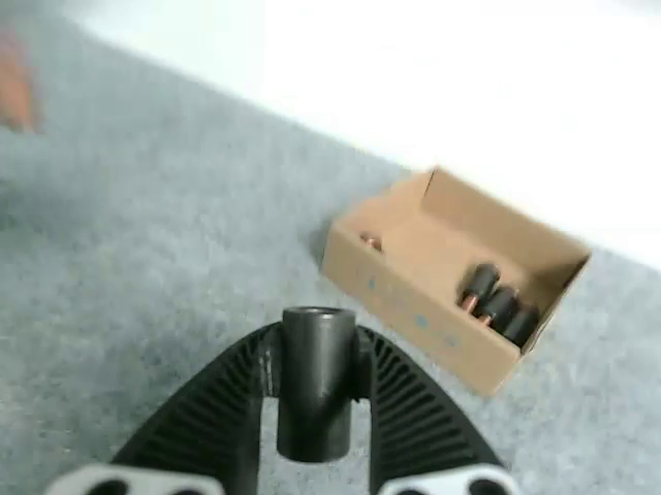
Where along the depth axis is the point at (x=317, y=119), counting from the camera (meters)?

That's 0.540 m.

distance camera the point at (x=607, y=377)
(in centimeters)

Around 34.1 cm.

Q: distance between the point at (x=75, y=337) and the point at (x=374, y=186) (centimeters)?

Best guess: 29.0 cm.

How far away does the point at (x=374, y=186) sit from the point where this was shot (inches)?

The depth is 18.3 in.

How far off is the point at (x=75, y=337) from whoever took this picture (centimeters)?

I'd say 28.2 cm.

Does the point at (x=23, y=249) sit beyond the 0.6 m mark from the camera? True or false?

false

